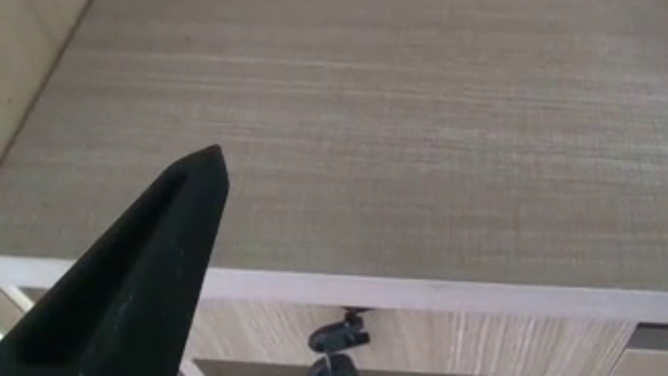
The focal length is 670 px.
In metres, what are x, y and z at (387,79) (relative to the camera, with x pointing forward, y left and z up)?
(0.345, -0.029, 0.056)

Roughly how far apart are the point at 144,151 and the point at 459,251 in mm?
157

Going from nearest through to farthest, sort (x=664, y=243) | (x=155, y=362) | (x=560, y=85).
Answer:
(x=155, y=362) < (x=664, y=243) < (x=560, y=85)

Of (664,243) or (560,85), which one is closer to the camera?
(664,243)

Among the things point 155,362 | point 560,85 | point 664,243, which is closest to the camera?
point 155,362

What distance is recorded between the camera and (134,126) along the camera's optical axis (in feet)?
1.121

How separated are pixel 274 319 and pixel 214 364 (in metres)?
0.175

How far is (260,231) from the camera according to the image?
30.1cm

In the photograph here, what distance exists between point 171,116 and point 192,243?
23.9 cm

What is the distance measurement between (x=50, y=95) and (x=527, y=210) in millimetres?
243

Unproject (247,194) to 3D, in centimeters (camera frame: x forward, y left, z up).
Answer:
(31.3, 3.7, -0.3)

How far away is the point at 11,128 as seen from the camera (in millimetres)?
343

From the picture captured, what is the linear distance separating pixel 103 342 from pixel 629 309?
0.253 m

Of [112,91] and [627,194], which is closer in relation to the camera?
[627,194]

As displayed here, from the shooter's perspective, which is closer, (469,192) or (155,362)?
(155,362)

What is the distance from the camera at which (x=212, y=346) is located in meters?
0.400

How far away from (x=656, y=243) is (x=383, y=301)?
12.2cm

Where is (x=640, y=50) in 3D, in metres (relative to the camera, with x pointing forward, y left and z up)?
(0.340, -0.164, 0.074)

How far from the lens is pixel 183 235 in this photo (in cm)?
11.0

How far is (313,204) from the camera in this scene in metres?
0.306

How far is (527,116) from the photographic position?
322 millimetres

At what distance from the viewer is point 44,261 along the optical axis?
0.306 meters

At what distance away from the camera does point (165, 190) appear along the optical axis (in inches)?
4.58
